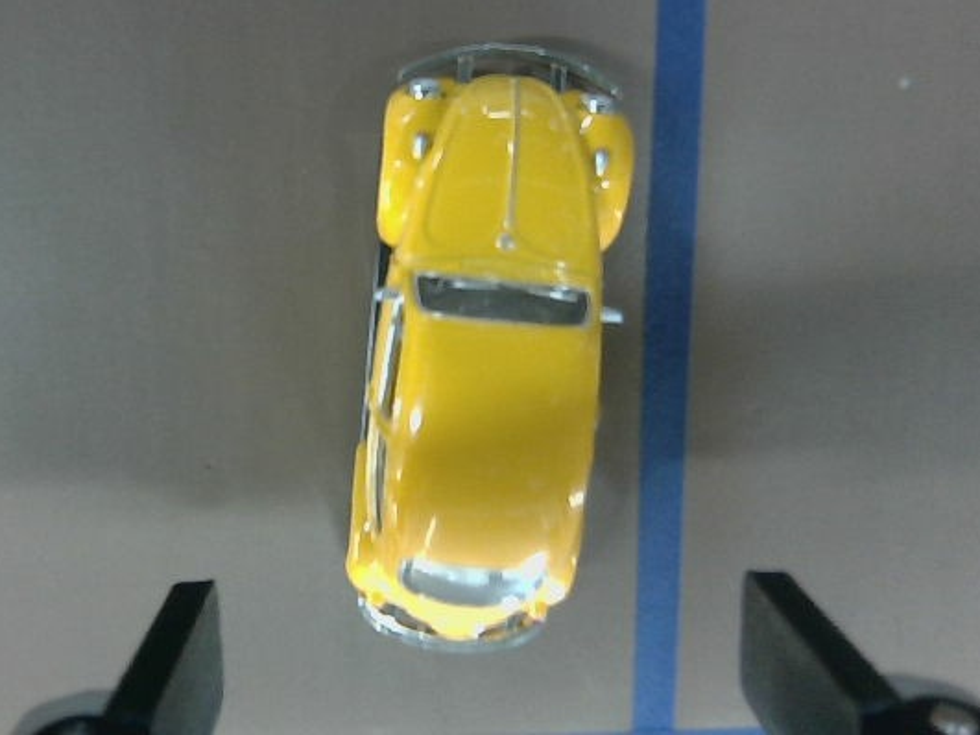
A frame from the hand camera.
gripper tip distance to the yellow toy car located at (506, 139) = 9 centimetres
